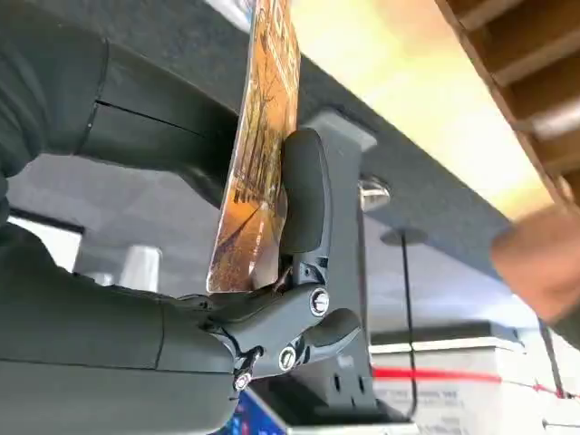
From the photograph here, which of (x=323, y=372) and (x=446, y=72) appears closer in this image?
(x=446, y=72)

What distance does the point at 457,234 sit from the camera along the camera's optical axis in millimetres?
2388

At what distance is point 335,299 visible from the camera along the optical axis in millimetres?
1250

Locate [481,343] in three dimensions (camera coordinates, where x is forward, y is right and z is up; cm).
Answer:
(453.2, 220.0, -144.6)

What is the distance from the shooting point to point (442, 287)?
3.455m

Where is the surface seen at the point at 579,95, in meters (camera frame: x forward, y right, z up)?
(0.155, 0.113, 0.048)

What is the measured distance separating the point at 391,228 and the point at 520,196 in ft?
6.362

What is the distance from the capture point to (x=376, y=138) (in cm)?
155.9

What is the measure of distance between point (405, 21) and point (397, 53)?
0.084 ft

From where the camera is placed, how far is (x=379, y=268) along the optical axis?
9.969 ft

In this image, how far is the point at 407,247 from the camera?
2626 millimetres

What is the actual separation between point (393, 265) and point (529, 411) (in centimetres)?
309.2

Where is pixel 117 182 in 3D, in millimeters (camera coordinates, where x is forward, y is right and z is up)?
(2026, -905, 182)

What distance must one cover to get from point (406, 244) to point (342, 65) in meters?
2.388

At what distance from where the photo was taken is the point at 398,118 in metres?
0.334

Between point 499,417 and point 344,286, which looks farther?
point 499,417

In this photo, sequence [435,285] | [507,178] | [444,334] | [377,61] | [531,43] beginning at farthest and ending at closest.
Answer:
[444,334]
[435,285]
[507,178]
[377,61]
[531,43]

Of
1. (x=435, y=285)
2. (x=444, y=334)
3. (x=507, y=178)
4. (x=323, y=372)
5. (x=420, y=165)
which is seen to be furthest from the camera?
(x=444, y=334)

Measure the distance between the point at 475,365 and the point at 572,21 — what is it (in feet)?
16.877

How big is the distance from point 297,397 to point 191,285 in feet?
9.196

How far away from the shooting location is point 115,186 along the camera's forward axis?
2.066 metres

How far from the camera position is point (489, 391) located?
4335mm
